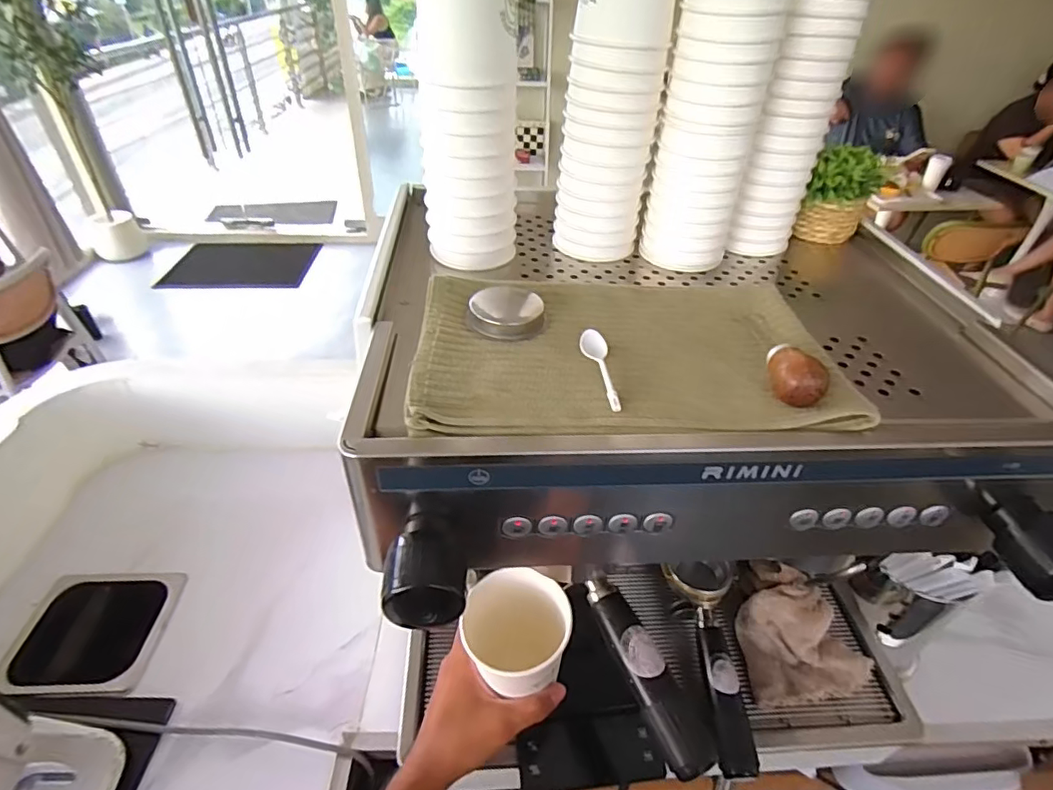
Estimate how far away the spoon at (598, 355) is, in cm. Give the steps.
Edge pixels: (581, 333), (621, 410)
True size across the view ~ 6.2 cm
Apparent size = sqrt((621 - 581)**2 + (410 - 333)**2) = 87 px
Focal length ~ 550 px
Distance from the camera = focal length * true size / apparent size = 550 * 6.2 / 87 = 39.2 cm
